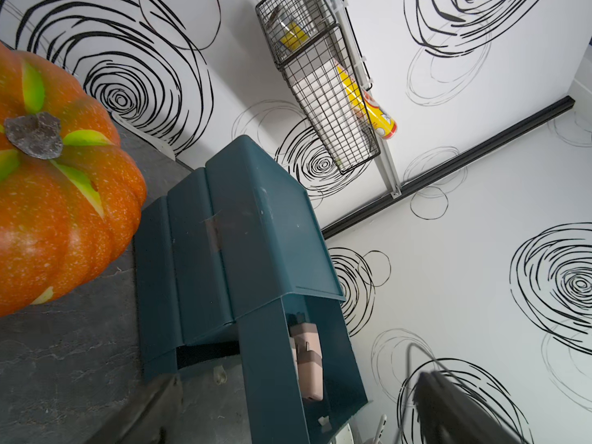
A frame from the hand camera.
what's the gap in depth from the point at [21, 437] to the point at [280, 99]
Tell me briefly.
The point at [280, 99] is farther by 380 mm.
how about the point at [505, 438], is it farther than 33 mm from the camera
Yes
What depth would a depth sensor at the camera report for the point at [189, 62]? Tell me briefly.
I'd say 497 mm.
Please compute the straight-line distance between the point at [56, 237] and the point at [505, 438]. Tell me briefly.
approx 275 mm
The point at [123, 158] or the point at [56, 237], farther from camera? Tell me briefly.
I'd go with the point at [123, 158].
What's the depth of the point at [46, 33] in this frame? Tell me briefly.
The depth is 408 mm.
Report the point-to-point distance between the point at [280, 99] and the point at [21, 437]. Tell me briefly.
roughly 601 mm
